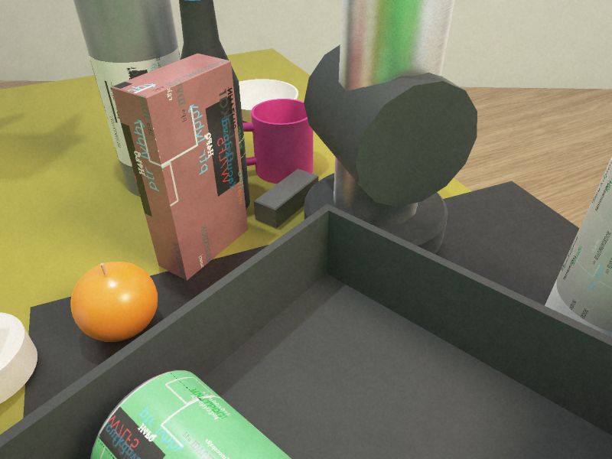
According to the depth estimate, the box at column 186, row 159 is 37.7 centimetres from the camera.
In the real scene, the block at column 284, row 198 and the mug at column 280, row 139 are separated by 7.6 centimetres, point to point.
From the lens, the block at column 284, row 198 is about 49.2 centimetres away.
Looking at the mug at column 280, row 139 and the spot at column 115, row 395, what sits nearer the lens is the spot at column 115, row 395.
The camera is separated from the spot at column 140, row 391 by 25.4 centimetres.
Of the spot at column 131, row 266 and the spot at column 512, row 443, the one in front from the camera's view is the spot at column 512, row 443.
